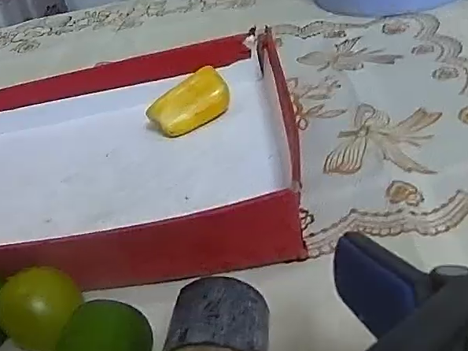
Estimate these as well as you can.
### In a vertically flipped version of this photo, is the green tomato @ (38, 301) on the right or left?
A) right B) left
B

### Would the claim 'the yellow pepper-like fruit @ (199, 97) sits to the left of the green tomato @ (38, 301) from the camera's view' be a mistake?
A) yes B) no
A

